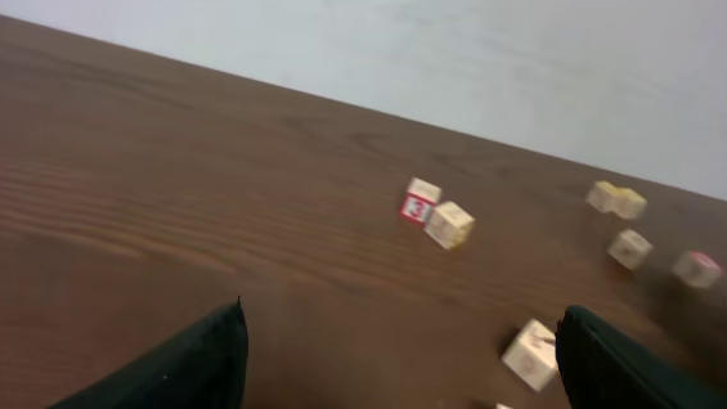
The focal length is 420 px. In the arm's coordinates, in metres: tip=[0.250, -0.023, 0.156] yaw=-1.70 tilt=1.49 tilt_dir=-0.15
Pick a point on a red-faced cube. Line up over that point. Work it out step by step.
Red-faced cube: pixel (421, 198)
Spot straight below the gripper: below the image
Gap right in the image ≈ 0.063 m
Gap up in the image ≈ 0.276 m
Image right, in the arm's axes = (cos(yaw), sin(yaw)) = (cos(-1.70), sin(-1.70)) = (-0.129, -0.992)
Image up, in the arm's axes = (-sin(yaw), cos(yaw)) = (0.992, -0.129)
Move = gap right * image right + gap up * image up = 0.063 * (-0.129, -0.992) + 0.276 * (0.992, -0.129) = (0.266, -0.098) m
New position = tip + move = (0.250, -0.023) + (0.266, -0.098) = (0.516, -0.121) m
Length of the move = sqrt(0.266^2 + (-0.098)^2) = 0.283 m
Lined up already (within 0.02 m)? 0.283 >= 0.02, so no
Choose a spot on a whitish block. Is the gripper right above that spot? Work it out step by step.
Whitish block: pixel (629, 248)
Spot straight below the gripper: below the image
Gap right in the image ≈ 0.310 m
Gap up in the image ≈ 0.296 m
Image right, in the arm's axes = (cos(yaw), sin(yaw)) = (cos(-1.70), sin(-1.70)) = (-0.129, -0.992)
Image up, in the arm's axes = (-sin(yaw), cos(yaw)) = (0.992, -0.129)
Move = gap right * image right + gap up * image up = 0.310 * (-0.129, -0.992) + 0.296 * (0.992, -0.129) = (0.254, -0.346) m
New position = tip + move = (0.250, -0.023) + (0.254, -0.346) = (0.504, -0.369) m
Length of the move = sqrt(0.254^2 + (-0.346)^2) = 0.429 m
Lined up (within 0.02 m)? 0.429 >= 0.02, so no
